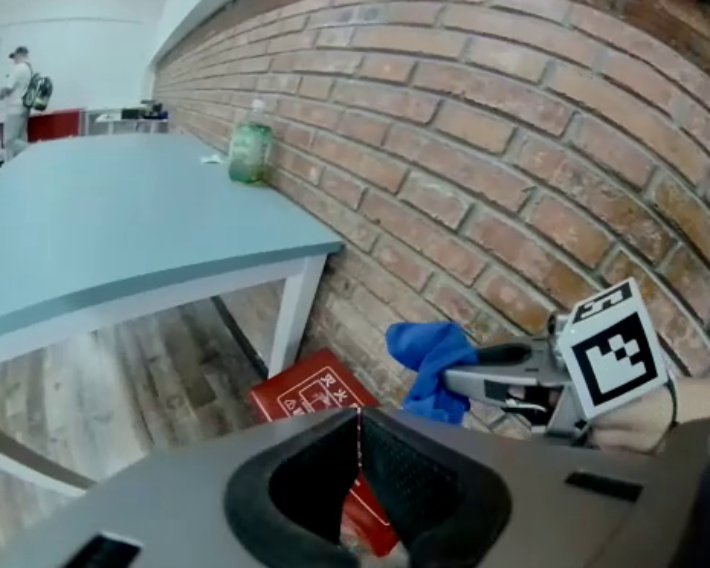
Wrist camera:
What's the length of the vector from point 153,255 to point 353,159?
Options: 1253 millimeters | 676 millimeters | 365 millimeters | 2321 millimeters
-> 365 millimeters
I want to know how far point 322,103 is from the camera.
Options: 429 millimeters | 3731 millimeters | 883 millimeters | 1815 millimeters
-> 429 millimeters
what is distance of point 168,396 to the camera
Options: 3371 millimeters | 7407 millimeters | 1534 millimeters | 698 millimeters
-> 698 millimeters
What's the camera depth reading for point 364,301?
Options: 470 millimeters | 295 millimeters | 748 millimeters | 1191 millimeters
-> 470 millimeters
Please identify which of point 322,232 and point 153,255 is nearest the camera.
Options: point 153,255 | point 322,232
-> point 153,255
